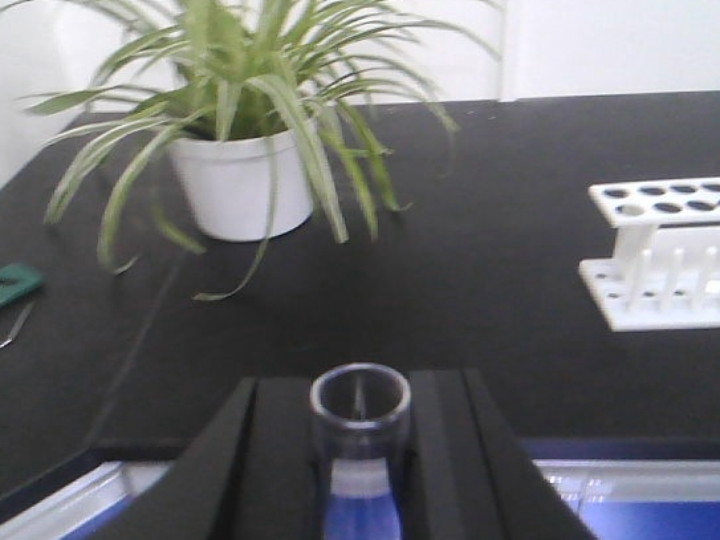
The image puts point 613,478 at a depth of 551mm.
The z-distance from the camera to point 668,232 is 574mm.
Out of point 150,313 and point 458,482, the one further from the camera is point 150,313.
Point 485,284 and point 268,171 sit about 255mm from each other.
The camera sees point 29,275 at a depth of 685mm.
